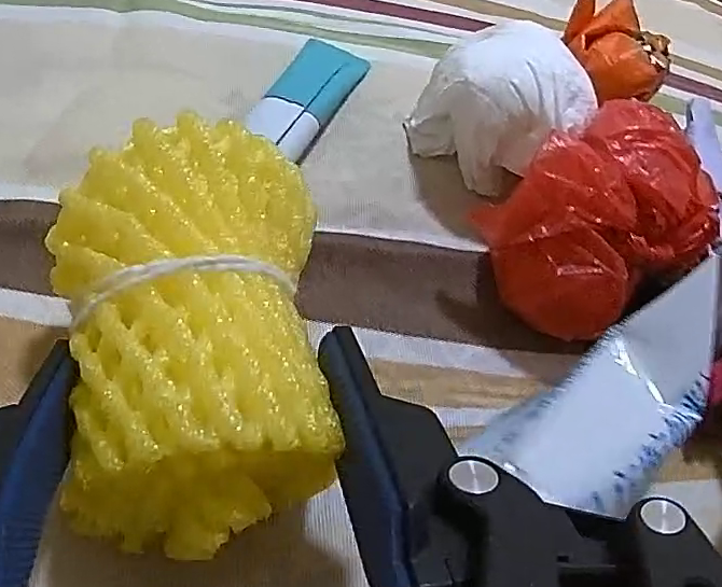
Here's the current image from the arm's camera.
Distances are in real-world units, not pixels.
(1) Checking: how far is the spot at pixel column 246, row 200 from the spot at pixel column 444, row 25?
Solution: Around 0.171 meters
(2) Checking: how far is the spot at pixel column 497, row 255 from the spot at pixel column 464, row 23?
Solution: Around 0.134 meters
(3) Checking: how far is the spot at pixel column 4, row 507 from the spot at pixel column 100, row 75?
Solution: Around 0.156 meters
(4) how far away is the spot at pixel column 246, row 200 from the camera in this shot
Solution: Around 0.114 meters
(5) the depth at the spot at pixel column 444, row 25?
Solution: Around 0.249 meters
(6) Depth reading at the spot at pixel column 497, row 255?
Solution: Around 0.166 meters
